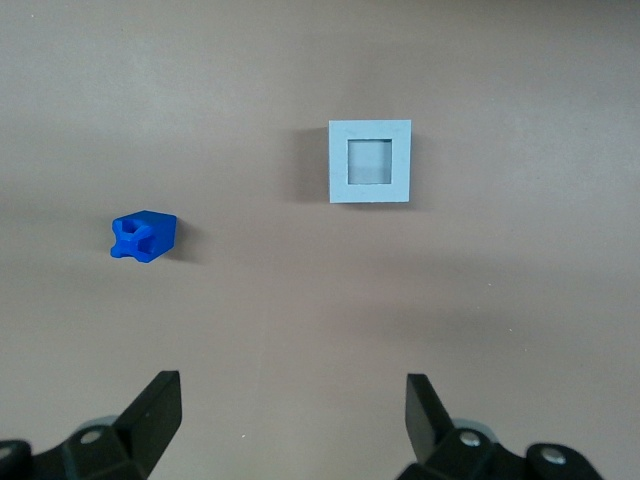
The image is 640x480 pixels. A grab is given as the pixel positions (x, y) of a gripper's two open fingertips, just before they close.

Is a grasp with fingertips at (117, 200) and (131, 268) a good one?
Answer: Yes

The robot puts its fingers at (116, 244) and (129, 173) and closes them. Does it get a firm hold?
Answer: No

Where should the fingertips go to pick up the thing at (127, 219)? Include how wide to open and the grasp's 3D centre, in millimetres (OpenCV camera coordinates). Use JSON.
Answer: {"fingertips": [[131, 271], [147, 202]], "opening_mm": 88, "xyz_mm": [-220, -3, 457]}

